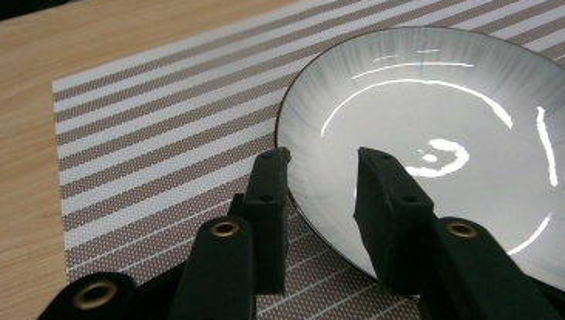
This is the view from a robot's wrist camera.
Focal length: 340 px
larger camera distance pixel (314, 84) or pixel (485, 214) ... pixel (314, 84)
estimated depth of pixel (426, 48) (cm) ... 22.4
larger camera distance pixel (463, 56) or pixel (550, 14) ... pixel (550, 14)
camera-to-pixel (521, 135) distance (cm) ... 19.5
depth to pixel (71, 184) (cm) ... 21.0
